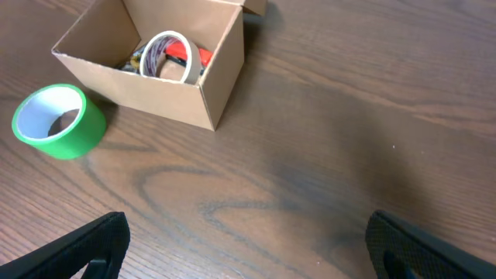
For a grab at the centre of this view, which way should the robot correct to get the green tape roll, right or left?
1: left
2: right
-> 1
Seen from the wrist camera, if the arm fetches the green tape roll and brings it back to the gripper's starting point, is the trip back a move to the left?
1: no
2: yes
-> 1
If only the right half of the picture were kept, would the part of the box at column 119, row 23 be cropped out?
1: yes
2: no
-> 1
